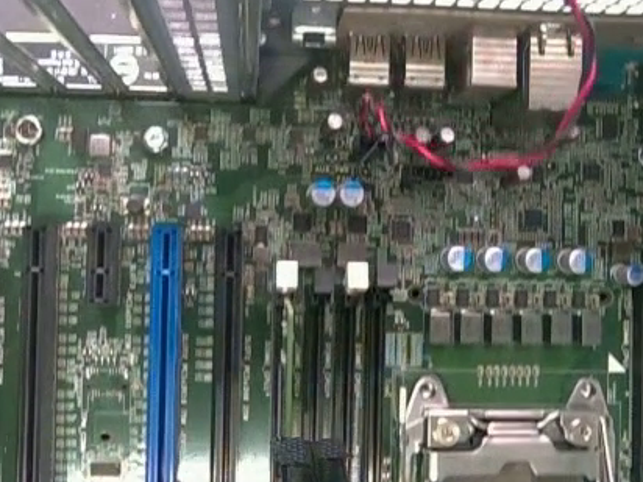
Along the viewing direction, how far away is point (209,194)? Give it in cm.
20.5 cm
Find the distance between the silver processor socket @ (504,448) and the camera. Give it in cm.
20.8 cm
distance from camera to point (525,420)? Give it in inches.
8.3 in
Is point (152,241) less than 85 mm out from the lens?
No
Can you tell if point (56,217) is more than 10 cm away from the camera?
Yes
